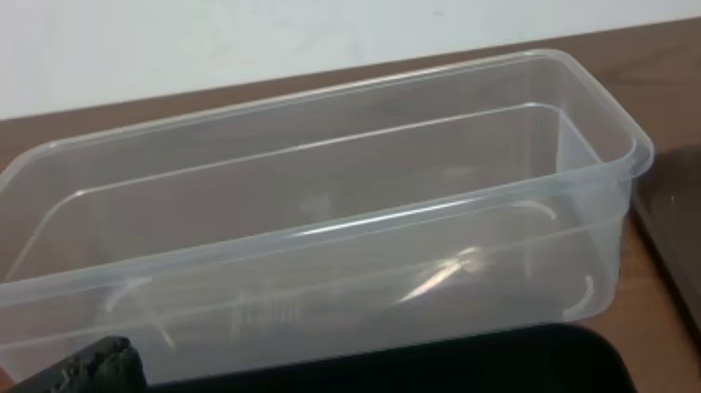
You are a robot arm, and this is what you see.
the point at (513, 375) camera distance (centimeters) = 25.5
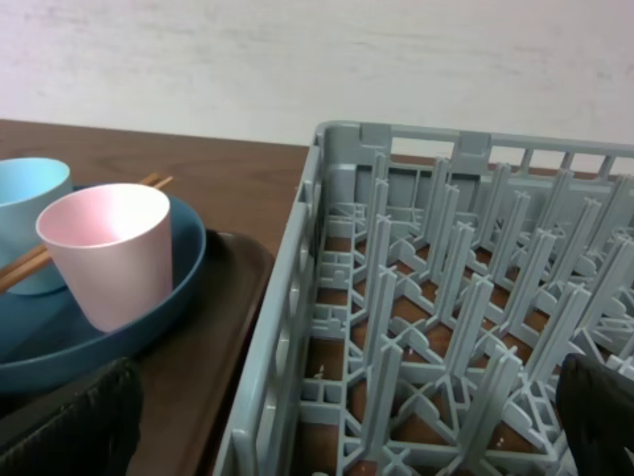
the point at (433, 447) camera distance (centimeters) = 22.7
